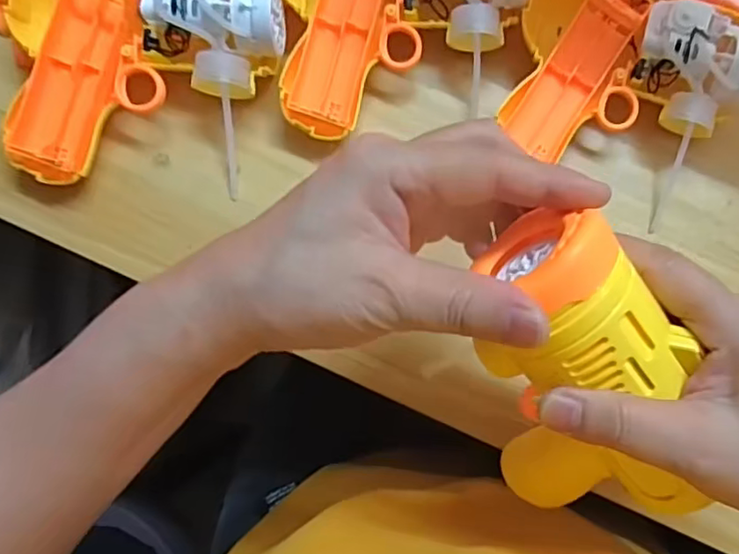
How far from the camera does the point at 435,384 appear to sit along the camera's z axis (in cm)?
34.6

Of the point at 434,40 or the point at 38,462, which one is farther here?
the point at 434,40

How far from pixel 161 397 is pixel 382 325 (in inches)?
3.43

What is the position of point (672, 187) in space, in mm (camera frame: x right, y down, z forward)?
(182, -54, 346)

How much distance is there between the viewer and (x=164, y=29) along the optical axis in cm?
35.1

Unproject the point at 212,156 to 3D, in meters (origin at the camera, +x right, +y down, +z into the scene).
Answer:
(-0.084, -0.066, 0.370)

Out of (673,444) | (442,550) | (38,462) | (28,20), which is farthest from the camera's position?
(28,20)

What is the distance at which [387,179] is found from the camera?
0.21 metres

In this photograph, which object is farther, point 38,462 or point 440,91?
point 440,91

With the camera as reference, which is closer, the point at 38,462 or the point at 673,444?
the point at 673,444

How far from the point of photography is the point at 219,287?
8.36 inches

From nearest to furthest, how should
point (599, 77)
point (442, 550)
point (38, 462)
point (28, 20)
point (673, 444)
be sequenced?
point (673, 444)
point (38, 462)
point (442, 550)
point (599, 77)
point (28, 20)

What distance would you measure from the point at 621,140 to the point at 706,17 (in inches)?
3.10

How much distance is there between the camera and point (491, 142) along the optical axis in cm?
23.1

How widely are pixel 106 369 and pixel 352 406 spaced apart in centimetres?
31.9

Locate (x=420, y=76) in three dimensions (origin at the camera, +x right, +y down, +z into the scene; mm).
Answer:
(32, -115, 362)

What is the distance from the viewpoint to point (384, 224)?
21.0 cm

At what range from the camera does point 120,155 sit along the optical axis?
1.223 ft

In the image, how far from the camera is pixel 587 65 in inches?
13.25

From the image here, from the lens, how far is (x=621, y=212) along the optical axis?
1.138ft

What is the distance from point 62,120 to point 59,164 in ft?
0.07

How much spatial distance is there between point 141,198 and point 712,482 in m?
0.32

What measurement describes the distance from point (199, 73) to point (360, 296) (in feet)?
0.67
